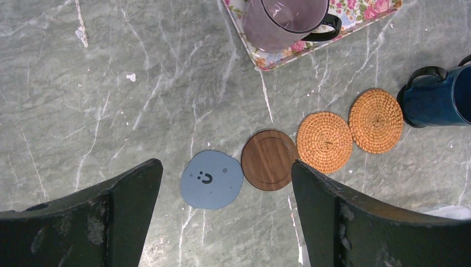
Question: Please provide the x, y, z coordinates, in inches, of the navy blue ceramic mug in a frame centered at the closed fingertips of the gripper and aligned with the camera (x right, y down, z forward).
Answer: (12.0, -2.9, 8.2)

